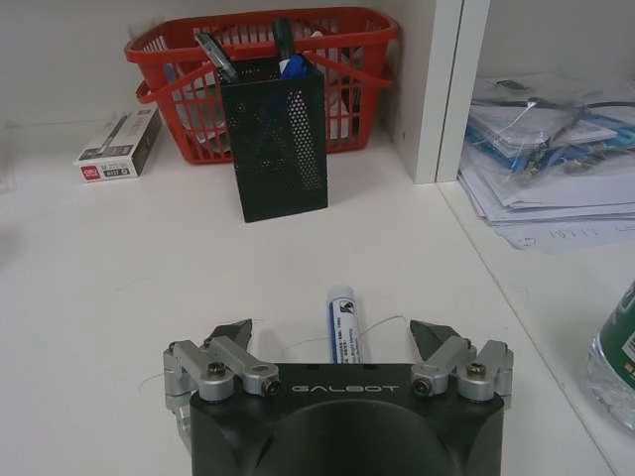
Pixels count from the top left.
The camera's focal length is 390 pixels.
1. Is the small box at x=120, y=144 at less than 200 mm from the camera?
No.
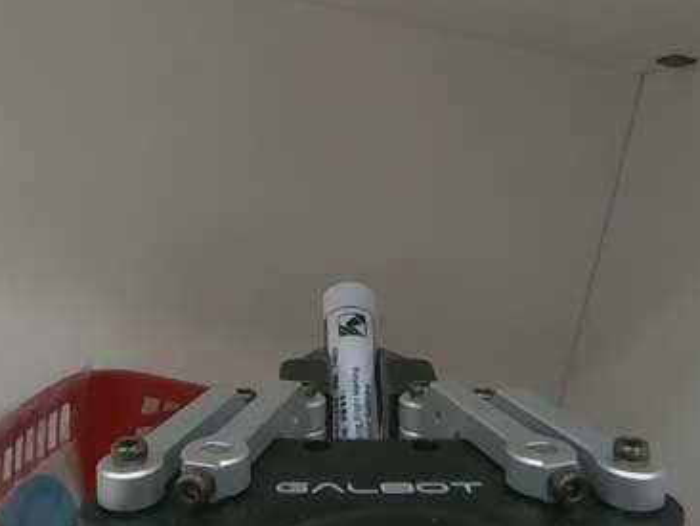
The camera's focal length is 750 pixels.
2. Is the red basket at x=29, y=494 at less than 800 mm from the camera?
Yes.
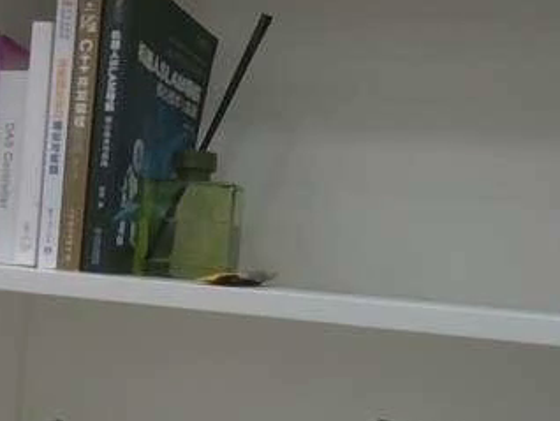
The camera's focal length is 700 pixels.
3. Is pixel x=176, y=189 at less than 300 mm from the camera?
No.
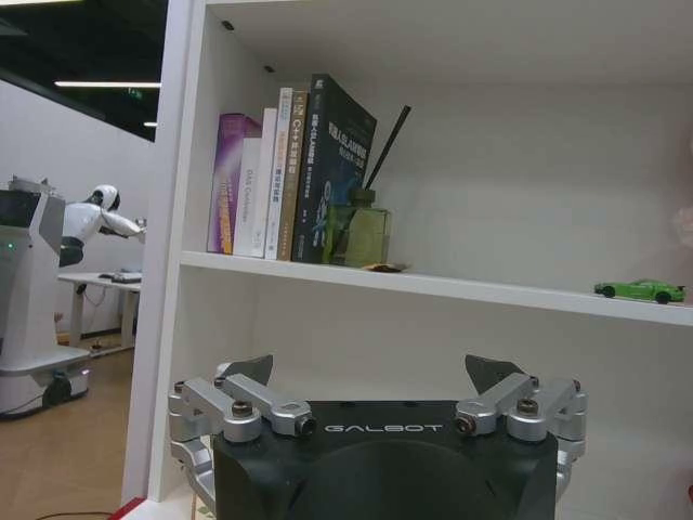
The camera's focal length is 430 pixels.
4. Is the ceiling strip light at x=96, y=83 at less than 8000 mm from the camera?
Yes.
